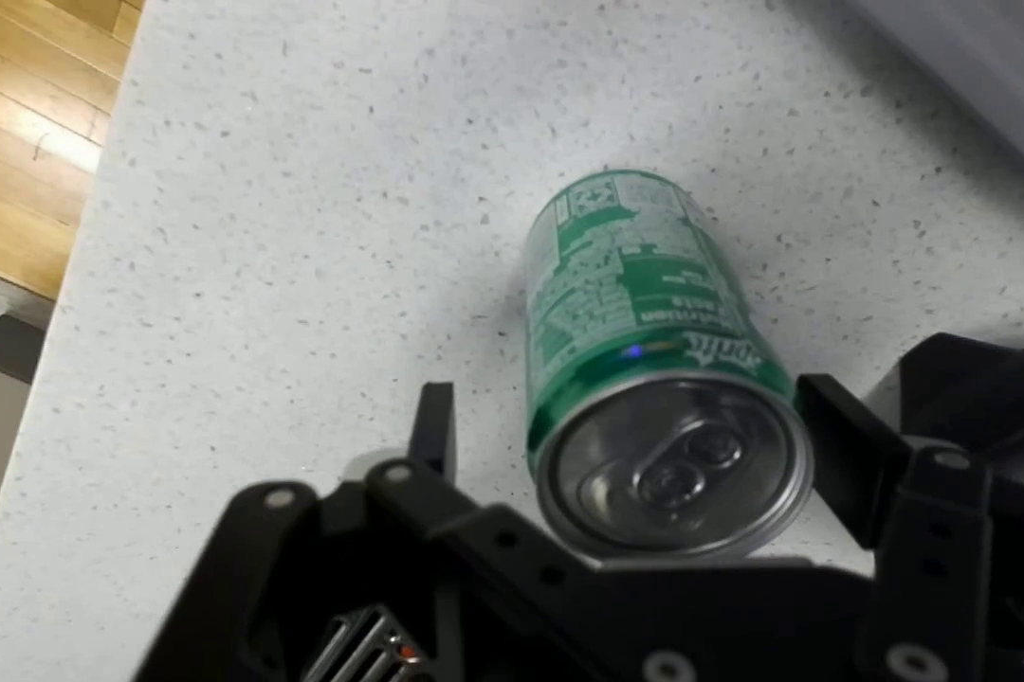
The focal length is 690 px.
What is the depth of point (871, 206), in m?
0.212
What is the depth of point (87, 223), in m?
0.224
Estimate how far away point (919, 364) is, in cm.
23.6
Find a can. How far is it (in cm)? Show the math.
Location: (668, 443)
Edges: (526, 366), (780, 364)
Span in the image = sqrt((780 - 526)^2 + (366 - 364)^2) = 254 px
Actual span ≈ 5.2 cm
Distance = focal length * actual span / span in the image = 690 * 5.2 / 254 = 14.1 cm
